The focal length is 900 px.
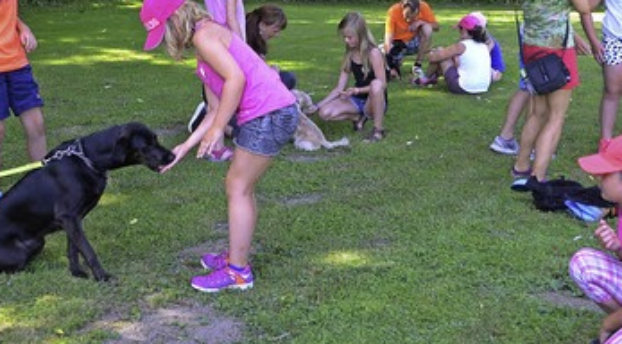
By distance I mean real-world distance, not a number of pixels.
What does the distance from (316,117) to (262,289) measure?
4245 mm

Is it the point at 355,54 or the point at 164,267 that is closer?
the point at 164,267

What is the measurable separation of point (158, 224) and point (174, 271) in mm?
796

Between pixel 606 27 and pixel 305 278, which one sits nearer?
pixel 305 278

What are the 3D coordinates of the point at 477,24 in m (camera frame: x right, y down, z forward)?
(1.89, -1.68, 10.23)

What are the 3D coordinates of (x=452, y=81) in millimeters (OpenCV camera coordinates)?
(1584, -1009, 10045)

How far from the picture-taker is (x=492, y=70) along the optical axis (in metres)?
10.5

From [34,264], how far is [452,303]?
230 cm

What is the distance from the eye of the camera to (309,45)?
1377 centimetres

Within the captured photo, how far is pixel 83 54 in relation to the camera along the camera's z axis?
42.0ft

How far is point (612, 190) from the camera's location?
3726 mm

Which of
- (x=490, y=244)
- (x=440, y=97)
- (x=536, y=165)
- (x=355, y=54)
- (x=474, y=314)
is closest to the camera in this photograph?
(x=474, y=314)

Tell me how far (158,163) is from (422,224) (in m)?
1.85

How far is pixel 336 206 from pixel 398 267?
1.18 m

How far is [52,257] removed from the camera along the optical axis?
511 cm

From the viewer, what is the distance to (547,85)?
20.1 ft

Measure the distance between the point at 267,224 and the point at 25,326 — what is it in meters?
1.89

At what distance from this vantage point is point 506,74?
37.4ft

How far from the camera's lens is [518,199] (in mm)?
6182

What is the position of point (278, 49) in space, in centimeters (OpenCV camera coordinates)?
(-47, -181, 1332)

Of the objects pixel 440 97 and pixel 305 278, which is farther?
pixel 440 97

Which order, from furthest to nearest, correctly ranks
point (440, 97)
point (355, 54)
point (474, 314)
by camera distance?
point (440, 97) → point (355, 54) → point (474, 314)

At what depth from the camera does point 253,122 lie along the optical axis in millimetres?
4411
